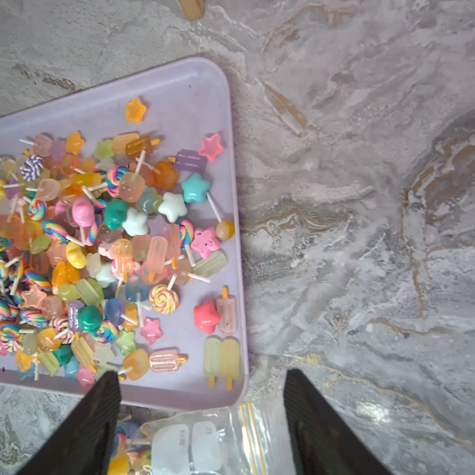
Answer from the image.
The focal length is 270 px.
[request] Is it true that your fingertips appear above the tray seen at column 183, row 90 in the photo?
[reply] nope
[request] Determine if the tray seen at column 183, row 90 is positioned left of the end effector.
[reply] yep
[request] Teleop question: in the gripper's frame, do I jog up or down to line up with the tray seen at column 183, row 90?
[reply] up
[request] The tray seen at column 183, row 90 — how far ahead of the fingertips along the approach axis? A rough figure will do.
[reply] 0.20 m
